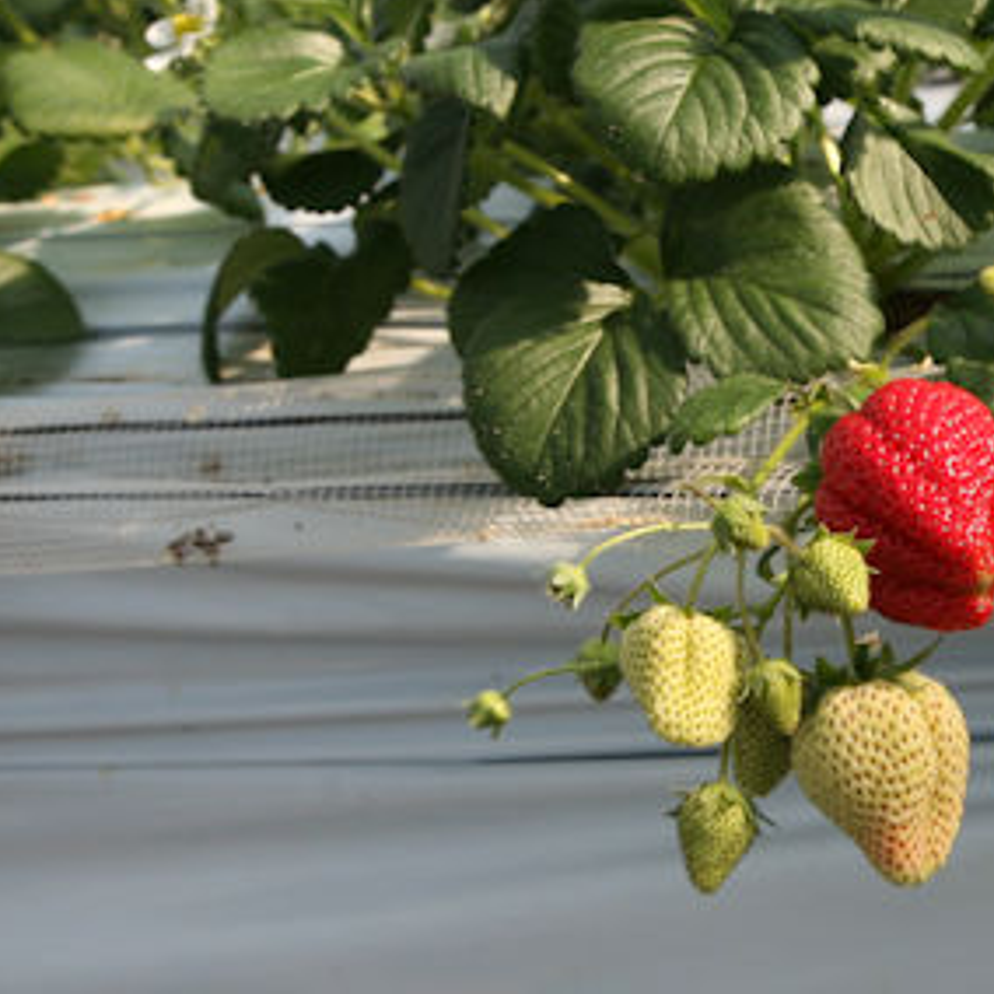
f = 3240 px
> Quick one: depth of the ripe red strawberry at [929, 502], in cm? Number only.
63.3
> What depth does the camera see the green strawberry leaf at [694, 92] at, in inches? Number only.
28.8
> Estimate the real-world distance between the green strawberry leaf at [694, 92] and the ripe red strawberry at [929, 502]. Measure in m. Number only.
0.141
